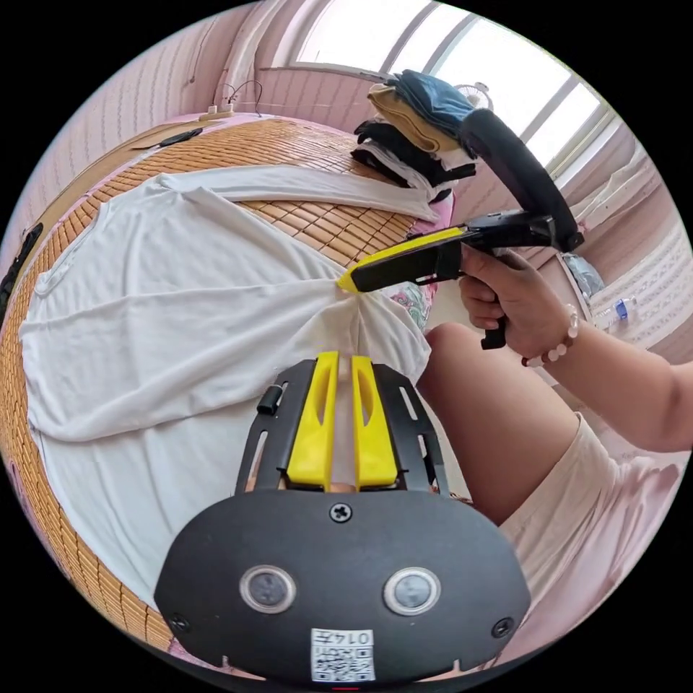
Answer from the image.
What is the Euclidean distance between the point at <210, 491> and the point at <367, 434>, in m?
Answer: roughly 0.154 m
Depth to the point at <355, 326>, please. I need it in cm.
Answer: I'd say 21.3 cm.
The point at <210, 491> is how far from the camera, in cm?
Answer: Maybe 12.0 cm.
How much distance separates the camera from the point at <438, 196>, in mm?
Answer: Around 446 mm.
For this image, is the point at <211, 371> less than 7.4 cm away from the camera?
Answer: no
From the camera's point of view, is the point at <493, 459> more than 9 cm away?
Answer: yes
